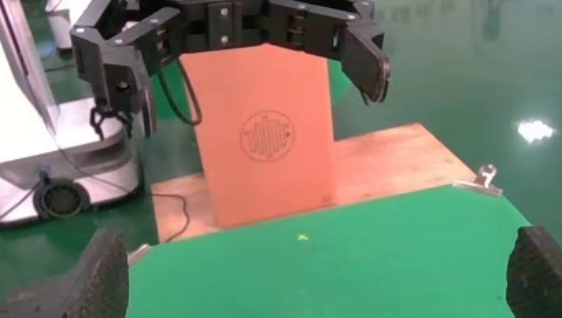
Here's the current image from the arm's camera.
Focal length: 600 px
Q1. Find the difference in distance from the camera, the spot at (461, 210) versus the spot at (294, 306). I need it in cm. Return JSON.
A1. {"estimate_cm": 14.5}

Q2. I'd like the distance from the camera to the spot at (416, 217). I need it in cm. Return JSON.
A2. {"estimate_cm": 88.8}

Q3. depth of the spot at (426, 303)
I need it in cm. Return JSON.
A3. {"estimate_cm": 72.9}

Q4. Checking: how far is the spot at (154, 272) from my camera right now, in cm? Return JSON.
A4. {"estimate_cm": 83.0}

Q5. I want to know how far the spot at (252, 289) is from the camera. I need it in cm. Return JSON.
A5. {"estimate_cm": 77.9}

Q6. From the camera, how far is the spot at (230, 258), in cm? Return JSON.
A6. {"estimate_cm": 84.3}

